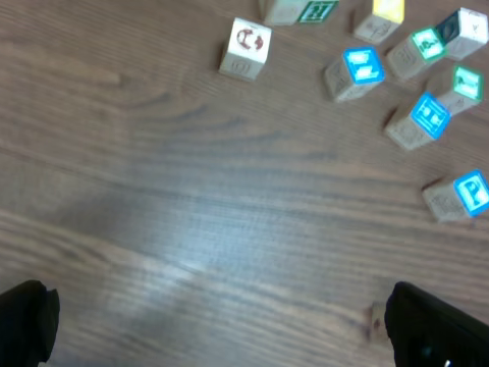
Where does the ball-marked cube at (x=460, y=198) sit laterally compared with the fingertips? Right 19.9 cm.
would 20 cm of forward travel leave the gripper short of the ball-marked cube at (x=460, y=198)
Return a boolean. False
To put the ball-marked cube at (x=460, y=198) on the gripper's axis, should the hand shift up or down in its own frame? Down.
